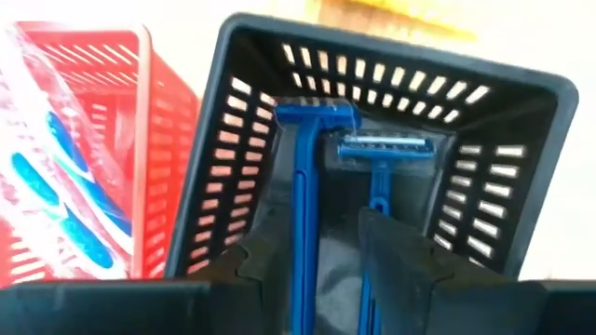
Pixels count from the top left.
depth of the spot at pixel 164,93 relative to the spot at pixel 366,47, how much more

2.3 centimetres

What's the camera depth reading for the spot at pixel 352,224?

14.6 centimetres

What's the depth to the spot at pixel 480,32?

13.6 centimetres

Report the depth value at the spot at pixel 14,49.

11.2 centimetres

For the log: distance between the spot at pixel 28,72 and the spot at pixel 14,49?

0.8 centimetres

